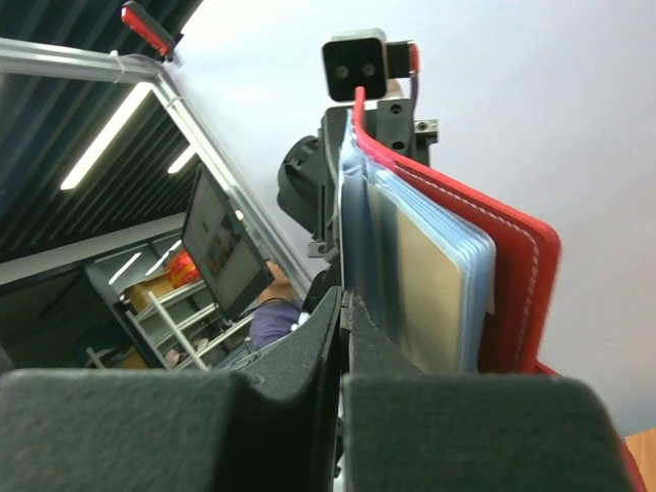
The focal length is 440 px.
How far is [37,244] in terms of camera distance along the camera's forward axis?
3889mm

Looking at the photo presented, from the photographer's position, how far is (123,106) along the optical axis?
2.906 m

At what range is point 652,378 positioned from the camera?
1.952ft

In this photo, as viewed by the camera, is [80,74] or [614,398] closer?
[614,398]

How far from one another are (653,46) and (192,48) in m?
0.704

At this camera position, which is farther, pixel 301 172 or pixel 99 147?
pixel 99 147

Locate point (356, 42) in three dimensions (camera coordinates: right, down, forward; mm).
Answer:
(19, -135, 290)

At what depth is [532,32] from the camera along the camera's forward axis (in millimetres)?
556

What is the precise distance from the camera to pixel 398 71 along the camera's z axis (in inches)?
11.77

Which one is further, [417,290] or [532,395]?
[417,290]

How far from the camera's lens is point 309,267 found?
798mm

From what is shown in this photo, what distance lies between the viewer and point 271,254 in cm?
79.7

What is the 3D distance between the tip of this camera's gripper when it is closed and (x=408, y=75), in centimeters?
21.0

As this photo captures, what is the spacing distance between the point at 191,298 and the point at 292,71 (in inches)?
160.20

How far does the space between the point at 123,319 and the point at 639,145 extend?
4.451m

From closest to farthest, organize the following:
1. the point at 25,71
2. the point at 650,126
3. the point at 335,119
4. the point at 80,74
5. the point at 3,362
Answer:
the point at 335,119
the point at 650,126
the point at 25,71
the point at 80,74
the point at 3,362

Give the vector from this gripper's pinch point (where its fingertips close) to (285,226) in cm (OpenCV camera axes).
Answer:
(-8.0, -5.4, 64.8)

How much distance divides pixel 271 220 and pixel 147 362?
3987 millimetres

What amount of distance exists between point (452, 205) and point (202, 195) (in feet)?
2.100

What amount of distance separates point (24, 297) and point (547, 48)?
487.5cm

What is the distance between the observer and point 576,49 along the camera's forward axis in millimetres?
538

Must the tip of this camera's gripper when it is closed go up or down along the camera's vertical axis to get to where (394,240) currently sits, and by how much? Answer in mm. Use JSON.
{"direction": "up", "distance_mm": 20}

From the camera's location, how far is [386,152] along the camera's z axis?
5.89 inches

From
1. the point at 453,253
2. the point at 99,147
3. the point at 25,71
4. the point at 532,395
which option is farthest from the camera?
the point at 99,147

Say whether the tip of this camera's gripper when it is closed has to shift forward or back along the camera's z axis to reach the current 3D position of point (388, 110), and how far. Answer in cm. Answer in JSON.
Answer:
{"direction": "forward", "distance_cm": 12.5}

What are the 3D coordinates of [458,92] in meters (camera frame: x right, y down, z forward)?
(0.188, -0.220, 0.617)

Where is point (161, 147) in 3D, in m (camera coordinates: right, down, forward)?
(-1.373, -0.822, 3.765)
